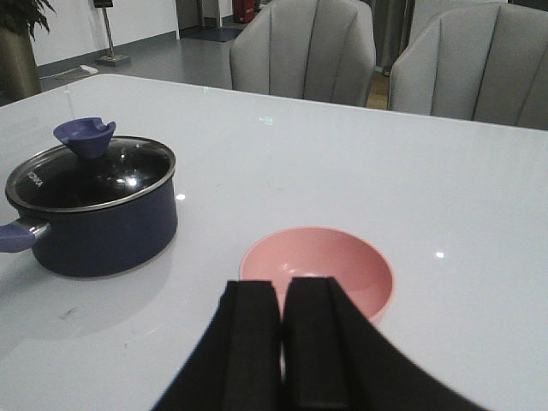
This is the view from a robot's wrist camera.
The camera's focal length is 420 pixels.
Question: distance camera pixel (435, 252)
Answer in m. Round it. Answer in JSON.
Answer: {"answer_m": 0.48}

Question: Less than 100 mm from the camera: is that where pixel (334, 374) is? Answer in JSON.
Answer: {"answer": true}

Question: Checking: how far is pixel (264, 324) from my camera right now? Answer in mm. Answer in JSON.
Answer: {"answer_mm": 94}

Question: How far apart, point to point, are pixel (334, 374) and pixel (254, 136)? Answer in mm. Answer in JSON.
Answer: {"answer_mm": 703}

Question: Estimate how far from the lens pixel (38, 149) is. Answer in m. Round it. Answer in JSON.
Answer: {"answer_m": 0.72}

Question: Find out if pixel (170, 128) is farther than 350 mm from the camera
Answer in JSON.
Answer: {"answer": true}

